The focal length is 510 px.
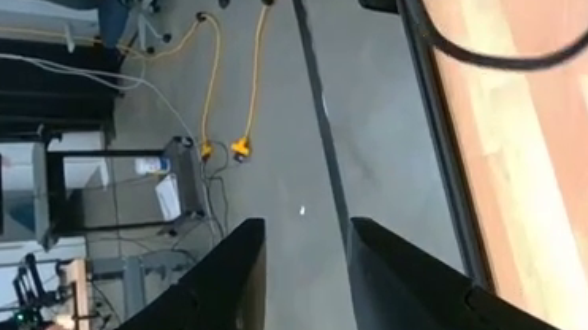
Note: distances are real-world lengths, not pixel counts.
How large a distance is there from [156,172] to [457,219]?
3182 millimetres

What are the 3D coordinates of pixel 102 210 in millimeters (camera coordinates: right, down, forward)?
(-1677, 393, 4347)

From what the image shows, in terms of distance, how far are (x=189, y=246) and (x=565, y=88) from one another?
334.5cm

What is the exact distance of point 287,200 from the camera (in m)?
2.544

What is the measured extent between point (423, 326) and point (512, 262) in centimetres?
54.4

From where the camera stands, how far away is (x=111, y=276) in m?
3.194

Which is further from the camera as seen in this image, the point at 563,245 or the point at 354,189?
the point at 354,189

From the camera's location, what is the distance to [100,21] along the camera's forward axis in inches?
162.01

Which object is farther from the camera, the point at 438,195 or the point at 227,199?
the point at 227,199

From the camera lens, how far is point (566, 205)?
51.5cm

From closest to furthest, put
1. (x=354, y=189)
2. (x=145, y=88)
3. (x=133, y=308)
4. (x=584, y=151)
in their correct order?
(x=584, y=151)
(x=354, y=189)
(x=133, y=308)
(x=145, y=88)

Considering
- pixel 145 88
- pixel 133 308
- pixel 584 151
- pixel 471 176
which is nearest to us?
pixel 584 151

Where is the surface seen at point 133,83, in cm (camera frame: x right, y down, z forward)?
(-149.5, -75.9, 463.4)

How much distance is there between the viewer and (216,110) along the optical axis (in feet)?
10.550

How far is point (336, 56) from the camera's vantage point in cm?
220.6

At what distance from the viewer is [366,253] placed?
0.295 feet

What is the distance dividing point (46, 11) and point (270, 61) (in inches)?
121.38

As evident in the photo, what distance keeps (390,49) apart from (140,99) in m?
3.086

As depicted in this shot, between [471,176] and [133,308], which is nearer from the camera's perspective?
[471,176]

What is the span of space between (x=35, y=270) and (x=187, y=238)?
3.356ft

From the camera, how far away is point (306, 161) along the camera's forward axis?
94.68 inches

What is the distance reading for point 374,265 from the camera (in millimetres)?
87

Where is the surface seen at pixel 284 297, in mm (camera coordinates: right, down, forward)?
(-56, 661, 2593)
